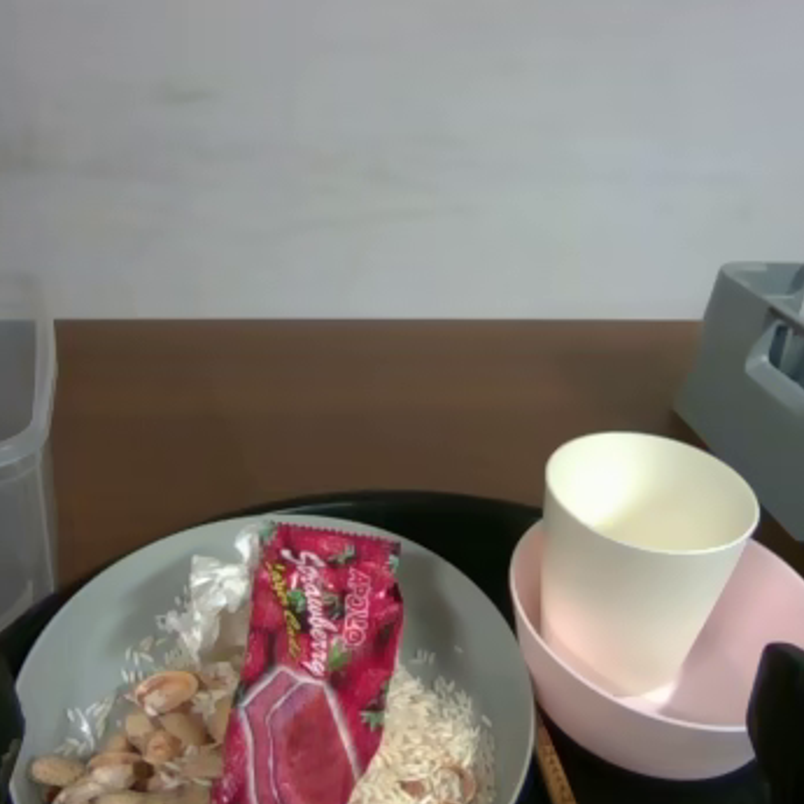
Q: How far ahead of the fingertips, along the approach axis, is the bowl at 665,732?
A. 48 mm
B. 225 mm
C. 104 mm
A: C.
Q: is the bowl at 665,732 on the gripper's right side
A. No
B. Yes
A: B.
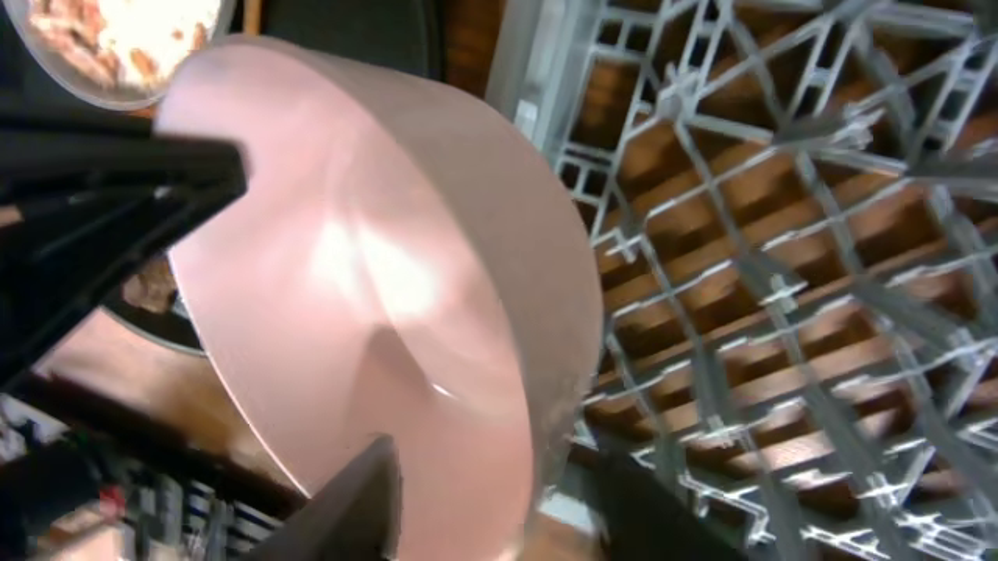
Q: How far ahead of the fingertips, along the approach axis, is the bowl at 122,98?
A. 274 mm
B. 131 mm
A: A.
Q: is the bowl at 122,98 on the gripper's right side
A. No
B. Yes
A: A.
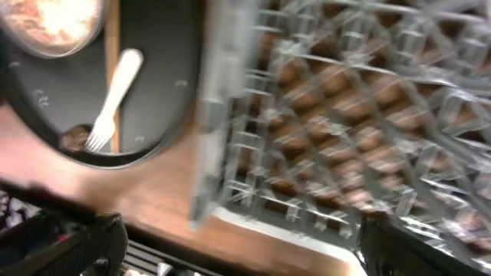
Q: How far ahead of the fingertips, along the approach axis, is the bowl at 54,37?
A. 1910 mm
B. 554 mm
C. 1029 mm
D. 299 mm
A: D.
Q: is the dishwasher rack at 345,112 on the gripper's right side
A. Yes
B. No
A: A.
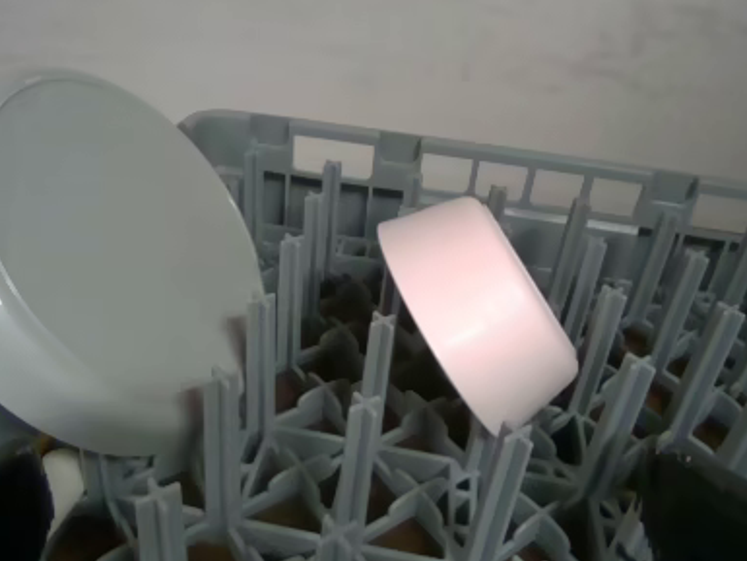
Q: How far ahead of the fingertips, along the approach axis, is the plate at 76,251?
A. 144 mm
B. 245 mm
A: A.
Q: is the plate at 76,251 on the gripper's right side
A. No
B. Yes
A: A.
